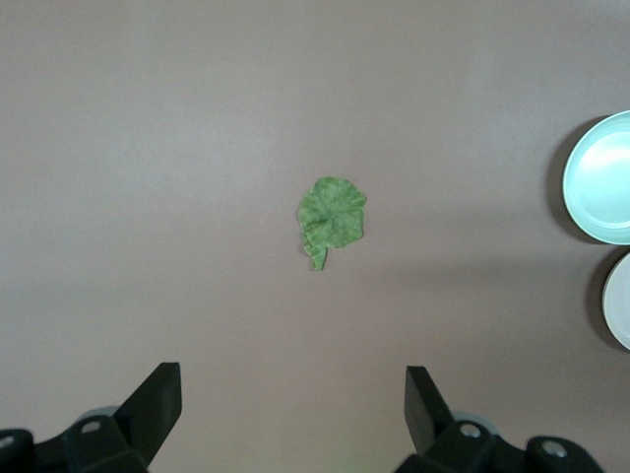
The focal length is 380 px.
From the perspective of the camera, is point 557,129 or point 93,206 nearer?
point 557,129

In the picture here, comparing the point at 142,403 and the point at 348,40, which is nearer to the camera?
the point at 142,403

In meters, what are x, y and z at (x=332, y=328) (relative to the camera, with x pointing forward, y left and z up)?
(0.641, -0.024, -0.147)

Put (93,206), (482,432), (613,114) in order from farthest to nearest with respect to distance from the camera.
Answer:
(93,206), (613,114), (482,432)

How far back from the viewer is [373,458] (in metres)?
0.67

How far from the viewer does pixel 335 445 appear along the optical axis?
2.203 feet

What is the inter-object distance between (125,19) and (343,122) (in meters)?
0.37

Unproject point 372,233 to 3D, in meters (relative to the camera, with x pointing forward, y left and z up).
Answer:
(0.615, -0.088, 0.012)

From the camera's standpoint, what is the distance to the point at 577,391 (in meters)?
0.64

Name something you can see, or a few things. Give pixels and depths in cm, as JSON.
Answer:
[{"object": "lettuce", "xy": [332, 219], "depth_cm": 60.9}]

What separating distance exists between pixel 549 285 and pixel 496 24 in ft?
1.35

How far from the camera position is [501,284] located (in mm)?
618

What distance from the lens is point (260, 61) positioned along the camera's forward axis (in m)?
0.58

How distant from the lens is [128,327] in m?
0.66

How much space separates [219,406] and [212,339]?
0.410ft

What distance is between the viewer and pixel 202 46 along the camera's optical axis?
0.58 meters

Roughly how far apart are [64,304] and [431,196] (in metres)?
0.65

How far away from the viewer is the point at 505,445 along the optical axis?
0.11m
